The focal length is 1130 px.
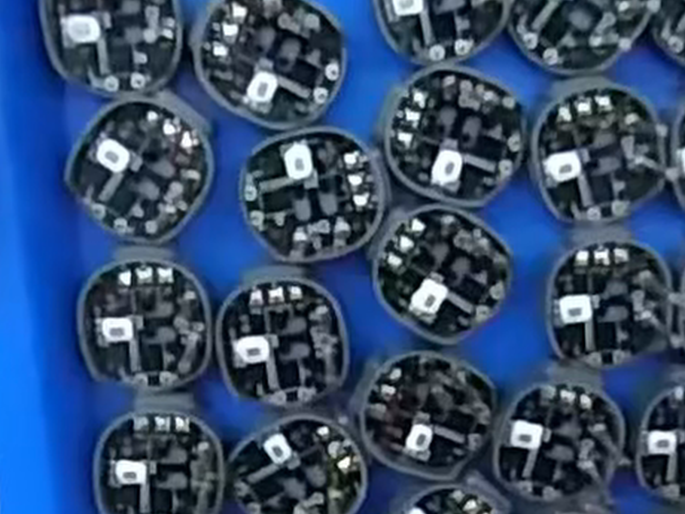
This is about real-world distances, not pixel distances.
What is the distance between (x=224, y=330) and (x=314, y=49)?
57mm

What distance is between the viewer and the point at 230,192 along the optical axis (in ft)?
0.723

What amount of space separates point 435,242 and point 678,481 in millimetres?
72

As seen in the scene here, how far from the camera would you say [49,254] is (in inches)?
8.53

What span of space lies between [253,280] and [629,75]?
0.084 meters

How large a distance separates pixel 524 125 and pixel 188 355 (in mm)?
80

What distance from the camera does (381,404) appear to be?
22.6cm

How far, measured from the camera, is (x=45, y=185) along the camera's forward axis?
0.214m

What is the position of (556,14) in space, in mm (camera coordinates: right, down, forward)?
(41, -46, 215)

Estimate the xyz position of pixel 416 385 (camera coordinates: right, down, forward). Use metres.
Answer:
(0.015, 0.026, 0.226)

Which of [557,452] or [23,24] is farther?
[557,452]

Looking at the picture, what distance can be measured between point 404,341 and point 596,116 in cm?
5.8

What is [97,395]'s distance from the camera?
22.4 cm

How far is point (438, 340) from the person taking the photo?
0.224 meters

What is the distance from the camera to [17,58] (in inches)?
8.15

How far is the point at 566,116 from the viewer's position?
8.59 inches

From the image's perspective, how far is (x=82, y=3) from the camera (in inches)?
8.46

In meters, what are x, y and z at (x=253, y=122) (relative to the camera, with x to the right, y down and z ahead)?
(-0.017, -0.026, 0.218)

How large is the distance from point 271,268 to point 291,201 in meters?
0.014
